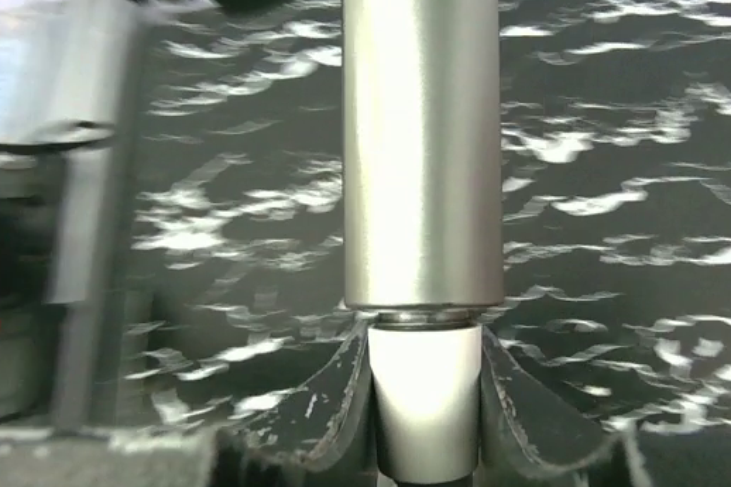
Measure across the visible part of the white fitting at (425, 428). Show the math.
Actual span ≈ 3.0 cm
Edges: (424, 331), (426, 484)
Apparent span = sqrt((426 - 424)^2 + (484 - 331)^2) = 153 px
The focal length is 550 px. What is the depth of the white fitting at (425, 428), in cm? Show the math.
Distance = focal length * actual span / apparent span = 550 * 3.0 / 153 = 10.8 cm
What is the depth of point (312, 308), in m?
0.332
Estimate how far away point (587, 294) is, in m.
0.327
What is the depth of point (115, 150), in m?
0.410
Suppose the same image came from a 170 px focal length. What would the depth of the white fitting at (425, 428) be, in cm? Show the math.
Distance = focal length * actual span / apparent span = 170 * 3.0 / 153 = 3.3 cm
